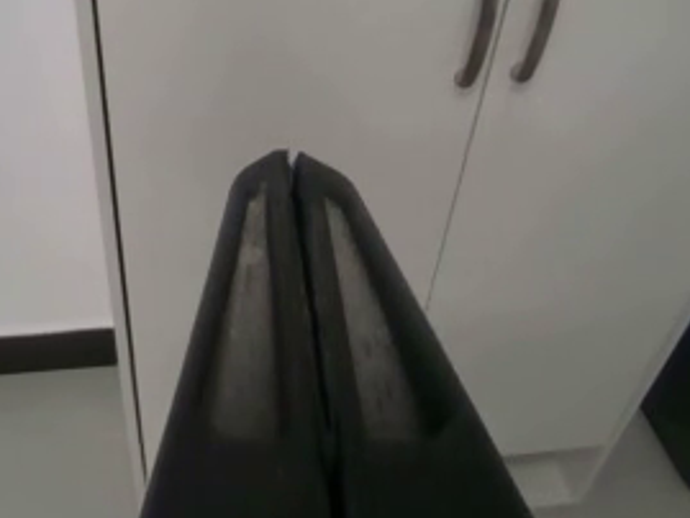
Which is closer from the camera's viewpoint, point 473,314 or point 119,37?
point 119,37

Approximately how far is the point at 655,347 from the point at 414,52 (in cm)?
41.1

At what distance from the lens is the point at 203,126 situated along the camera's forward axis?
45.5cm

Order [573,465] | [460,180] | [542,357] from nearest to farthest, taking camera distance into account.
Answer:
[460,180], [542,357], [573,465]

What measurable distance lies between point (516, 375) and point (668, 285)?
0.457ft

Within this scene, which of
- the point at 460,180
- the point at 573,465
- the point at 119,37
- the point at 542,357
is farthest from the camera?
the point at 573,465

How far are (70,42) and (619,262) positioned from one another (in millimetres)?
469

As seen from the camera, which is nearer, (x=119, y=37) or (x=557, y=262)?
(x=119, y=37)

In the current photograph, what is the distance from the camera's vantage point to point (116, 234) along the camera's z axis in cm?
48.8

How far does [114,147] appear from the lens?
1.459 ft

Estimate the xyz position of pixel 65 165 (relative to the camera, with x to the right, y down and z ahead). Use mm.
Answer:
(-267, -89, 772)

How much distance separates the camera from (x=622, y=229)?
0.627 metres

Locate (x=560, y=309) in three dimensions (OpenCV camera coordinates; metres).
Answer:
(0.163, 0.038, 0.682)

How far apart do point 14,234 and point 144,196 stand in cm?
40.4

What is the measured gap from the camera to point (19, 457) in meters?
0.892

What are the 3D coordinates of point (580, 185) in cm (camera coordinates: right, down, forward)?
(15.4, -4.9, 58.3)

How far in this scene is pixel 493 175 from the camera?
1.810 ft

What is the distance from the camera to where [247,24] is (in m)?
0.416

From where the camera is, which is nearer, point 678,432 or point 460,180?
point 460,180

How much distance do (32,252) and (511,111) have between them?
539 mm

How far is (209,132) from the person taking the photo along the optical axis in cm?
45.7

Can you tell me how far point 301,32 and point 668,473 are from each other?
77.9cm

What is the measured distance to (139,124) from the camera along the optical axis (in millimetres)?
439
